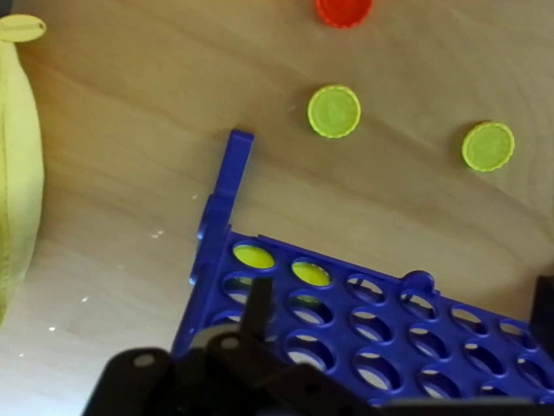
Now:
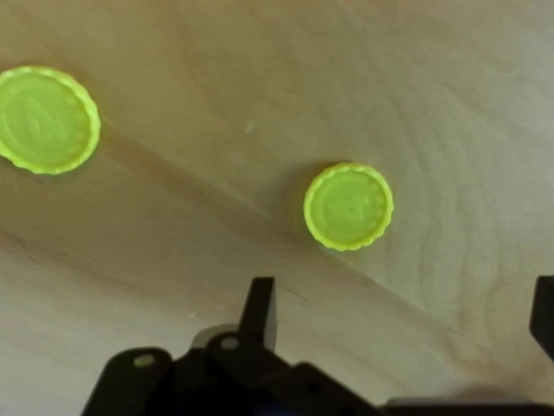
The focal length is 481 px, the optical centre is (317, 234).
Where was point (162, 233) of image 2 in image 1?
[384, 166]
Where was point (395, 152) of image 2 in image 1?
[516, 113]
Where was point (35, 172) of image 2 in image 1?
[328, 137]
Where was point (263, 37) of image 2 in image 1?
[445, 58]
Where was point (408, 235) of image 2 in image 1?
[522, 161]
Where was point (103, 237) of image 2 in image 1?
[354, 169]
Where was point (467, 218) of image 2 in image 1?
out of view
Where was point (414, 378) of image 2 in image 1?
[523, 248]
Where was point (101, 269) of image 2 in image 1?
[351, 186]
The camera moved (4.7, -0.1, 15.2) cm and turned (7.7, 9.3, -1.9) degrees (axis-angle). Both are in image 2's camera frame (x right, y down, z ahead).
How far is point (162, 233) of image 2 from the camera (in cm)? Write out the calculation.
Same point in image 1: (384, 166)
Lens distortion: small
Without the rotation = (384, 166) rotated by (-7.7, -9.3, 1.9) degrees = (306, 232)
Disparity in x = 306 - 162 = 144 px
Pixels from centre = 306 - 317 = -11 px
Depth = (focal length * move right - pixels from centre * move ahead) / disparity = (481 * 4.7 - (-11) * 15.2) / 144 = (2260.7 - (-167.2)) / 144 = 2427.9 / 144 = 16.9 cm
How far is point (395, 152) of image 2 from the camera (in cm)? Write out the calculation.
Same point in image 1: (516, 113)
Lens distortion: small
Without the rotation = (516, 113) rotated by (-7.7, -9.3, 1.9) degrees = (429, 189)
Disparity in y = 189 - 152 = 37 px
Pixels from centre = 189 - 234 = -45 px
Depth = (focal length * move down - pixels from centre * move ahead) / disparity = (481 * (-0.1) - (-45) * 15.2) / 37 = (-48.1 - (-684)) / 37 = 635.9 / 37 = 17.2 cm
